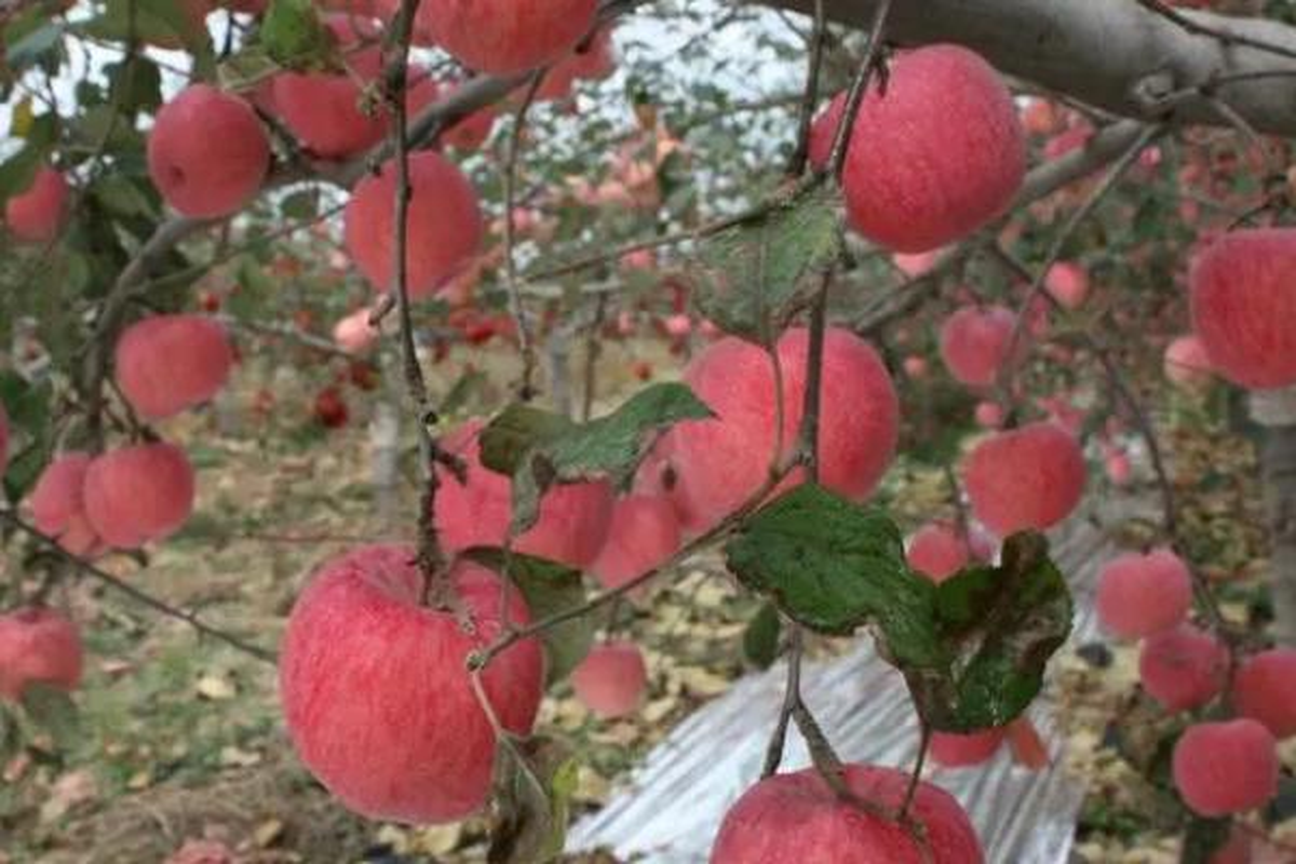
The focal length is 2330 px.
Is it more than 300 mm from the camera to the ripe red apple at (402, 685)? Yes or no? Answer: yes
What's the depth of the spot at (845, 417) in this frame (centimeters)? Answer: 82.6 cm
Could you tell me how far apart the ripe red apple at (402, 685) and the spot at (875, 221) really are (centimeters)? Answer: 24.9 cm
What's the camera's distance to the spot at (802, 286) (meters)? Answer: 0.641 m
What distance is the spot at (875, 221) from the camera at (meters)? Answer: 0.837 m
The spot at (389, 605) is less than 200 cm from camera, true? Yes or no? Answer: yes
